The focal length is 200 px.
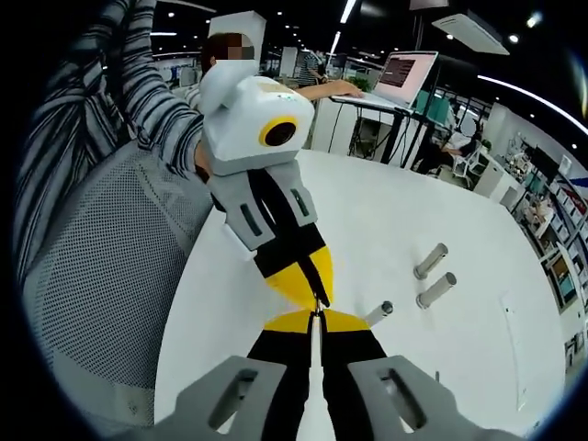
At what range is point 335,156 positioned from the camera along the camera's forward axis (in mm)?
493

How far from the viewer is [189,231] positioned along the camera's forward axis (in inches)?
10.33

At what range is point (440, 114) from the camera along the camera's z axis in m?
1.142

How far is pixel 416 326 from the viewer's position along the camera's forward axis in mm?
197

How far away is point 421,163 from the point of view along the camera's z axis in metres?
1.913

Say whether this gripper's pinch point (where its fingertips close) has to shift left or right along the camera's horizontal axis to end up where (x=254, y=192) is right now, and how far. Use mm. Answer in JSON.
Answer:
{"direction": "left", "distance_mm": 44}

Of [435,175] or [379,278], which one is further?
[435,175]

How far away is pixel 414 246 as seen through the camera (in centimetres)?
29.9

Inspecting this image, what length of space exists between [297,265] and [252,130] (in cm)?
9.6

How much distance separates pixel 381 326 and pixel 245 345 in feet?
0.511

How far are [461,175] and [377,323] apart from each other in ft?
8.535

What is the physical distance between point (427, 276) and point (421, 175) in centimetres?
39.3

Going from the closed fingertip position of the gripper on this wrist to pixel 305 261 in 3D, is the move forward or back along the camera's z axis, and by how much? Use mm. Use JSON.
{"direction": "forward", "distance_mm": 22}

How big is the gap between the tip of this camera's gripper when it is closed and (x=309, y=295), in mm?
14

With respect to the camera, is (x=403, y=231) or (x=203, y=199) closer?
(x=203, y=199)

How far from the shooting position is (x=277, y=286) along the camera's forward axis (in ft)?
0.421

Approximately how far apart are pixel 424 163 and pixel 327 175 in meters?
2.081

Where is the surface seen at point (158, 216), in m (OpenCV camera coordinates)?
(-0.198, -0.011, 0.206)

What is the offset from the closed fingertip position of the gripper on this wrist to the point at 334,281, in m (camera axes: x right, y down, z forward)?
(0.033, 0.010, 0.111)

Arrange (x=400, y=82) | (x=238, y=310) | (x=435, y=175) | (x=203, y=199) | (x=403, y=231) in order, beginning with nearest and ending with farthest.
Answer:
1. (x=238, y=310)
2. (x=203, y=199)
3. (x=403, y=231)
4. (x=400, y=82)
5. (x=435, y=175)

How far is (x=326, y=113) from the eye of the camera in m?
1.756

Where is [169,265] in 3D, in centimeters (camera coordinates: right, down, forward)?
(-18.9, 5.8, 21.6)

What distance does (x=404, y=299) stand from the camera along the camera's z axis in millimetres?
225

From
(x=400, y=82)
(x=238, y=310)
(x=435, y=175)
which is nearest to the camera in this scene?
(x=238, y=310)

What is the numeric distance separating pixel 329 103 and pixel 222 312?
6.652ft

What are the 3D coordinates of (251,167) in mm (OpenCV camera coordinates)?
(-42, -44, 141)

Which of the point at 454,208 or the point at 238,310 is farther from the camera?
the point at 454,208
